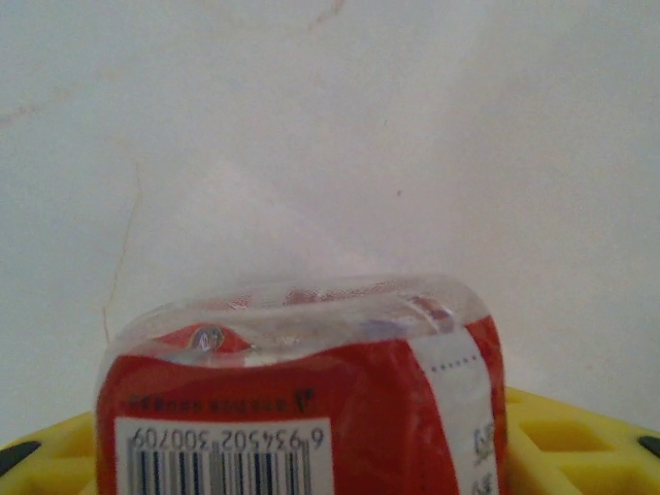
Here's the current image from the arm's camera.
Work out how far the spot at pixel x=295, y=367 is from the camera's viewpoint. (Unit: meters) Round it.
0.05 m
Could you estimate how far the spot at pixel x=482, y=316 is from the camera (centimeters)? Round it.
13 cm
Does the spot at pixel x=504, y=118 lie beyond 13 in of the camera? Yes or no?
no
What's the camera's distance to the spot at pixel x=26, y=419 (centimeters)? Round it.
10 cm
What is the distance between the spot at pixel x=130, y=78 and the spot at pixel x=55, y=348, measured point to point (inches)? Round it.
3 in
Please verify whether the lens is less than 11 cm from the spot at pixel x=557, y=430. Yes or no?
yes
